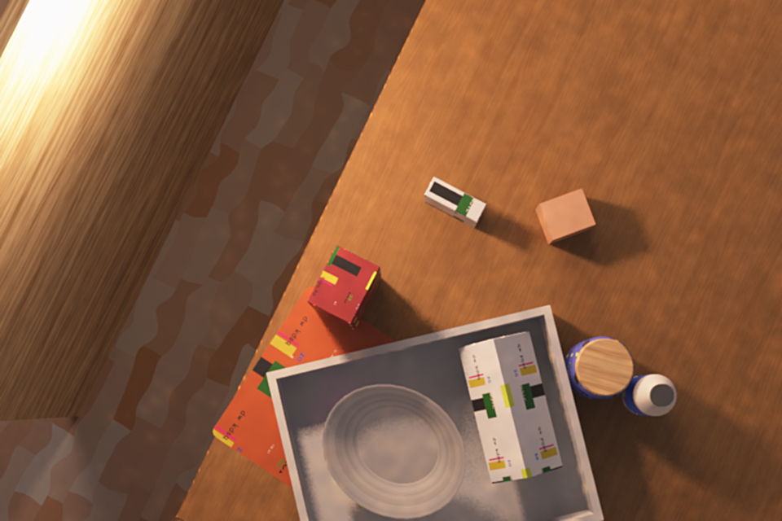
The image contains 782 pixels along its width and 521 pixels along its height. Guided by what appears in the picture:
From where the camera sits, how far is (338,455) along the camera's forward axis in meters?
1.974

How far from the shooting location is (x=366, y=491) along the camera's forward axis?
1.982 m

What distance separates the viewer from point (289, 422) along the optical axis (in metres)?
2.033

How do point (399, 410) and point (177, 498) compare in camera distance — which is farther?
point (177, 498)

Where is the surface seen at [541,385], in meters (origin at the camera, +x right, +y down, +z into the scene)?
(0.207, 0.172, 1.986)

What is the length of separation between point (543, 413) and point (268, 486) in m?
0.401

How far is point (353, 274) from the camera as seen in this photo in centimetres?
188.8

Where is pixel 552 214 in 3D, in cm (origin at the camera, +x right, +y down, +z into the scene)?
(22.5, -6.4, 200.6)

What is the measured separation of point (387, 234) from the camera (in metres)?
2.065

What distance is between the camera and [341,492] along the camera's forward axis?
6.654 feet

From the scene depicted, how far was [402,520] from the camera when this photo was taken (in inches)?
79.69

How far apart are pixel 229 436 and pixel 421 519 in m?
0.295

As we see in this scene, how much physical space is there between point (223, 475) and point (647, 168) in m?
0.746

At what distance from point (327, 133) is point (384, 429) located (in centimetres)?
100.5

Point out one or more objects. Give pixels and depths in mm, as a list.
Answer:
- box (510, 408): 1939 mm

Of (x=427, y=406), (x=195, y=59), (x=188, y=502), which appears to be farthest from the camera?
(x=195, y=59)

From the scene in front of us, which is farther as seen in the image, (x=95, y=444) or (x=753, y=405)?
(x=95, y=444)

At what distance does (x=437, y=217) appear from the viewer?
2.067m
